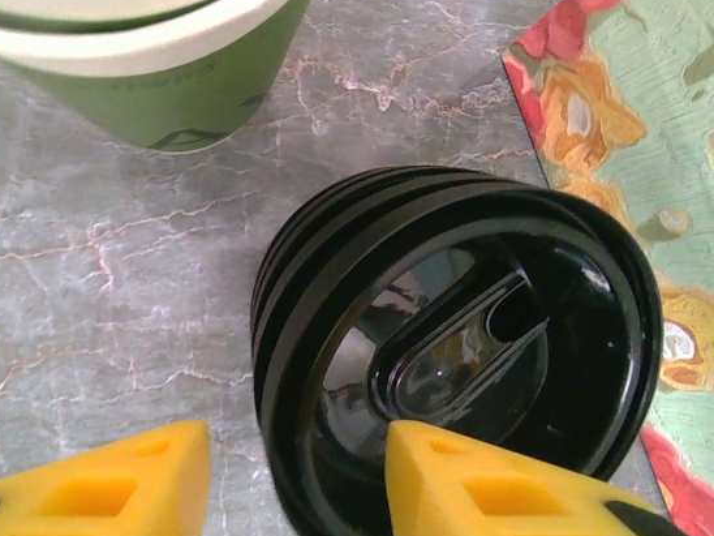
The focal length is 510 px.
Prompt: If you counted objects on each side of the photo's vertical midline, which side's count, left or right, would leave out the lid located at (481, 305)?
Response: left

Prompt: Relative to the gripper, which way, right or left in the camera view, is the lid's sideways misalignment?
Response: right

Prompt: Is the strip of image to the left of the cup wider than the strip to its right?
Response: no

Prompt: Suppose the cup moved straight down the image without any sideways drift. Would it end up in the right half of the frame?
Response: no

